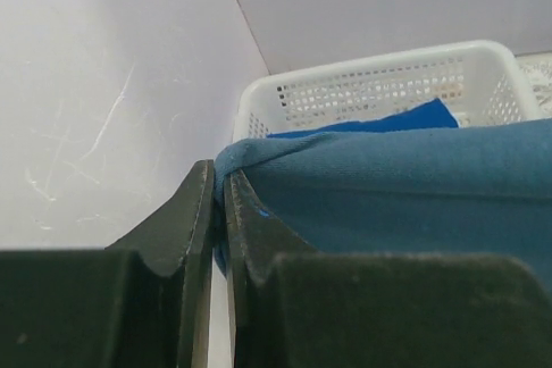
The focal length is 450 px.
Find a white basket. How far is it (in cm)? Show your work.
Pixel: (477, 76)
Edge pixels: (242, 97), (528, 80)
Span in pixels = sqrt((528 - 242)^2 + (97 - 80)^2) = 287 px
Real span ≈ 35.0 cm
Depth = focal length * real span / span in pixels = 450 * 35.0 / 287 = 54.9 cm
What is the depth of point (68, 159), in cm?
32.6
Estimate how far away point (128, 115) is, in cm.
39.9
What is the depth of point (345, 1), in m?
0.65
